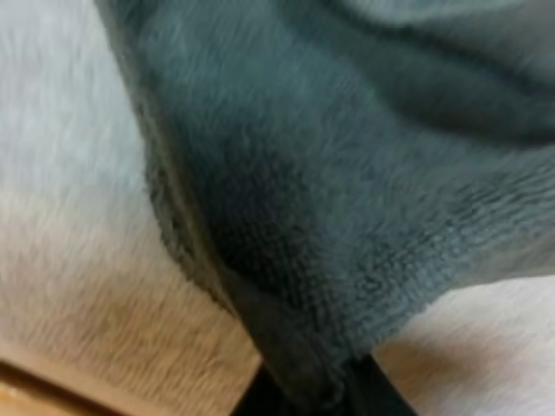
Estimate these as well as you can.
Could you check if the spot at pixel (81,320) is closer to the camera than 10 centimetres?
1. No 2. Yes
1

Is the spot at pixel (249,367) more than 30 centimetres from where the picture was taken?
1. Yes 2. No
2

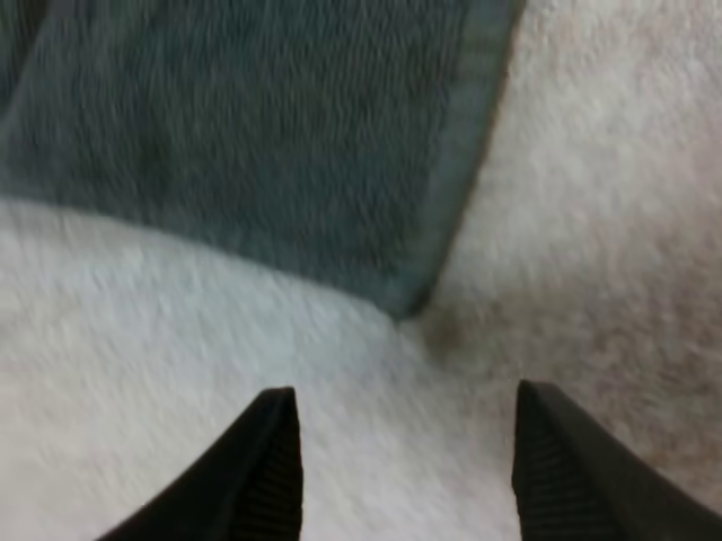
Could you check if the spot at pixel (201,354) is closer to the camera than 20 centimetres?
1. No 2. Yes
1

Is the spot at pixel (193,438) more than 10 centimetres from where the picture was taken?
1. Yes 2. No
1

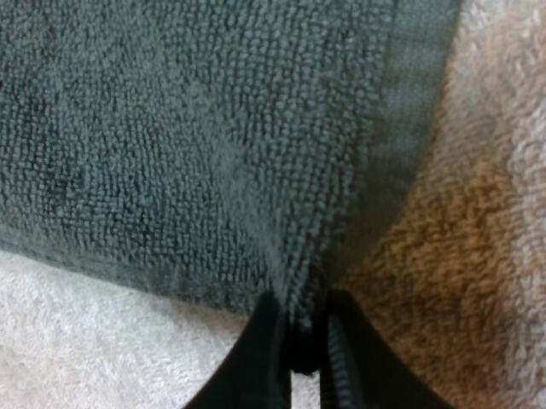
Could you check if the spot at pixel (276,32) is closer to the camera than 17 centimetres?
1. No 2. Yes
2

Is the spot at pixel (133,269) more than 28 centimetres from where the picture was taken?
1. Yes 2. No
2

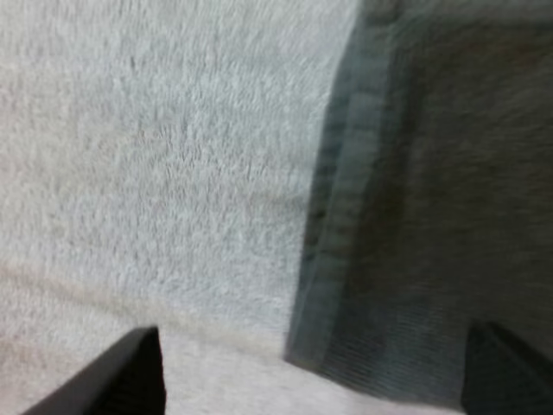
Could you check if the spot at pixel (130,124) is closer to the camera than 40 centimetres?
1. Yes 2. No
1

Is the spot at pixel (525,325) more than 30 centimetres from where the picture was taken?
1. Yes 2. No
2

